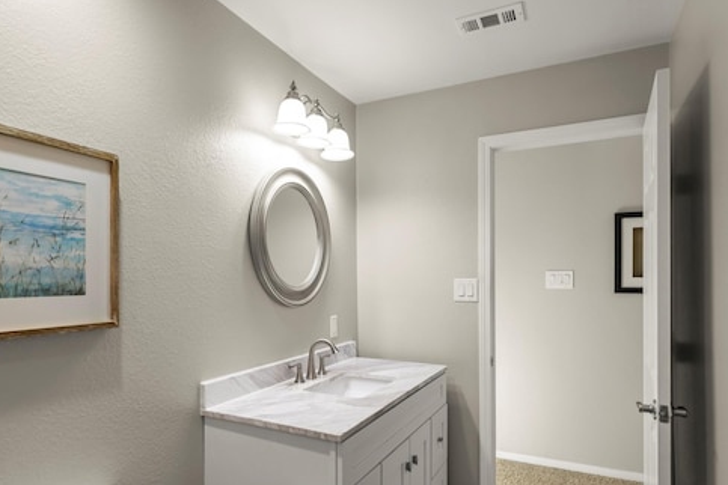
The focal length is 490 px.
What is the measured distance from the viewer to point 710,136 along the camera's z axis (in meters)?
1.59

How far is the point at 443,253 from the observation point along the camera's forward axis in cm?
264

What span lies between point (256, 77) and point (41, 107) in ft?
3.16

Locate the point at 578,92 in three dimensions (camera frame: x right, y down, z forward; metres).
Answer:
(1.00, -0.70, 2.44)

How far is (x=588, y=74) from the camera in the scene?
2.43m

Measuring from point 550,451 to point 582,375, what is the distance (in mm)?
561

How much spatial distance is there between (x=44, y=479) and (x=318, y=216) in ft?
5.15

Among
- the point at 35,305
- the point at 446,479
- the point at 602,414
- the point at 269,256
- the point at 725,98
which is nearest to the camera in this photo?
the point at 35,305

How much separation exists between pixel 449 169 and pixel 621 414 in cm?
195

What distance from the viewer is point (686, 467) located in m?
1.89

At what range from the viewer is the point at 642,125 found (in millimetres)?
2322

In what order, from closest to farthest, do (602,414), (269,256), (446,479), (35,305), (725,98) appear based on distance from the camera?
(35,305) < (725,98) < (269,256) < (446,479) < (602,414)

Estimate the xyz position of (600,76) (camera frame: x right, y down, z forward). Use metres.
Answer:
(1.08, -0.76, 2.41)

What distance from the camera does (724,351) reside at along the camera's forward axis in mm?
1415

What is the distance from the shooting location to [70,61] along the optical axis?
125cm

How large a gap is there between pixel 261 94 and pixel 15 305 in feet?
4.16

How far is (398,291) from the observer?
8.97 ft

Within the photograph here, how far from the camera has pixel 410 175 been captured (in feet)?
8.98

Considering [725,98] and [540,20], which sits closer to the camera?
[725,98]

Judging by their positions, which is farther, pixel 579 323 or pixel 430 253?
pixel 579 323

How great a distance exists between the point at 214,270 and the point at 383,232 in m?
1.25

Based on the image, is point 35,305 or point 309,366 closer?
point 35,305

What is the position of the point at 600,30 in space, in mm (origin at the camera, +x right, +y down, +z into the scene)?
(975, -876, 2177)
